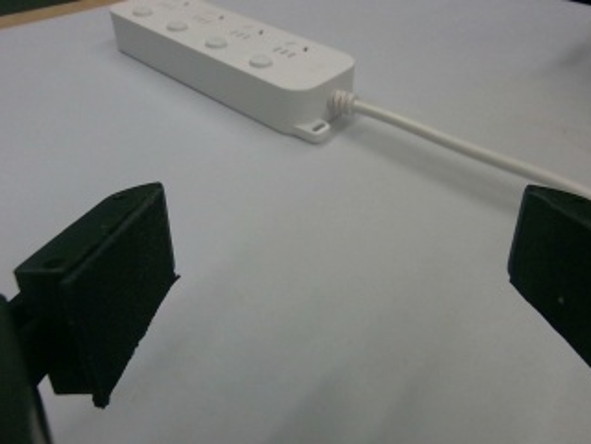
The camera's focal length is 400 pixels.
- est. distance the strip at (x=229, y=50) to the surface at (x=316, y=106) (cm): 7.5
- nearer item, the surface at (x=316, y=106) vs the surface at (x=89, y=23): surface at (x=316, y=106)
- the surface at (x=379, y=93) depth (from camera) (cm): 29.7
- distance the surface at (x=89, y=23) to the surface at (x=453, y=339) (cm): 41.1
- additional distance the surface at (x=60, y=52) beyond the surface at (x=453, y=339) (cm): 17.9
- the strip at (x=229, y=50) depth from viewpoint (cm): 26.7
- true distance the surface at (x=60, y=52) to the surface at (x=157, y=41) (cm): 10.3
